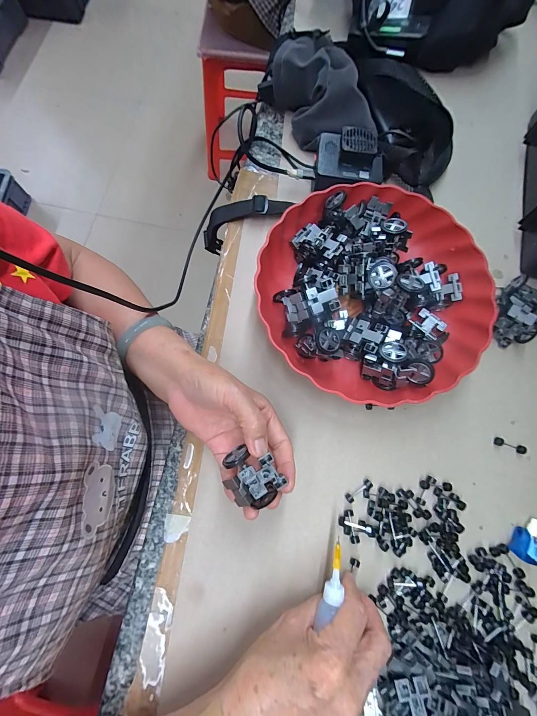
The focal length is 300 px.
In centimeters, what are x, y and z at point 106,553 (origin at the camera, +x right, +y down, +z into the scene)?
(-13.2, 16.0, 24.2)

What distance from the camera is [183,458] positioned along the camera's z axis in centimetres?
31.1

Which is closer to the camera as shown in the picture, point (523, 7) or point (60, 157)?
point (523, 7)

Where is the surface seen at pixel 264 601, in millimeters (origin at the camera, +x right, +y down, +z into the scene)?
(-4, 225, 273)

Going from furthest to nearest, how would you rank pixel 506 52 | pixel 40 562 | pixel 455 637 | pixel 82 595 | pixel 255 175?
pixel 506 52
pixel 255 175
pixel 455 637
pixel 82 595
pixel 40 562

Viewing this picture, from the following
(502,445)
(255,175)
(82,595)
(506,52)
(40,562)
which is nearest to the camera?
(40,562)

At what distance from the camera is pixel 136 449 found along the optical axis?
28.6 cm

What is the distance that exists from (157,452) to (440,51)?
655mm

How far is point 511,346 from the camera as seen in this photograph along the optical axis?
1.121 feet

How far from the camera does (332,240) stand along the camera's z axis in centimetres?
33.4

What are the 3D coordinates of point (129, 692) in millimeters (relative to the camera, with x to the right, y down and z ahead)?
(-123, 296, 262)

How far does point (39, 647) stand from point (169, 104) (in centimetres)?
183.7

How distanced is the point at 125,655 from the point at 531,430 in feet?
1.520

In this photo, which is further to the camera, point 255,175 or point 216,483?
point 255,175

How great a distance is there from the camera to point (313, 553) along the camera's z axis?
0.286 metres

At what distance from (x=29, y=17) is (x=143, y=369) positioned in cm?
226.0

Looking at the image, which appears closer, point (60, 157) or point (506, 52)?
point (506, 52)

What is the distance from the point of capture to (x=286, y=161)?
414mm

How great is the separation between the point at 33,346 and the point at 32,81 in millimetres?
1931

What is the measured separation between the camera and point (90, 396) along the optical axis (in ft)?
0.787

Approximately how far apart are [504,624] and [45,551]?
0.389 metres

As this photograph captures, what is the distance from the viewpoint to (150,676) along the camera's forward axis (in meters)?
0.262

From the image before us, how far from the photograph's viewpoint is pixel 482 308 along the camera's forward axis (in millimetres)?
313
